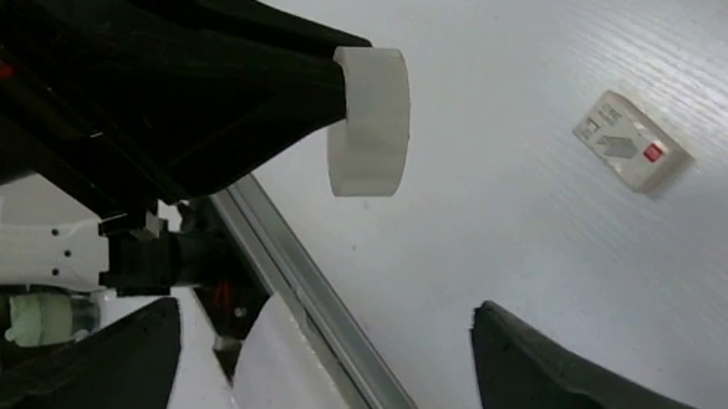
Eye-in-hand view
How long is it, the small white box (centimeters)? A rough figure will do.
6
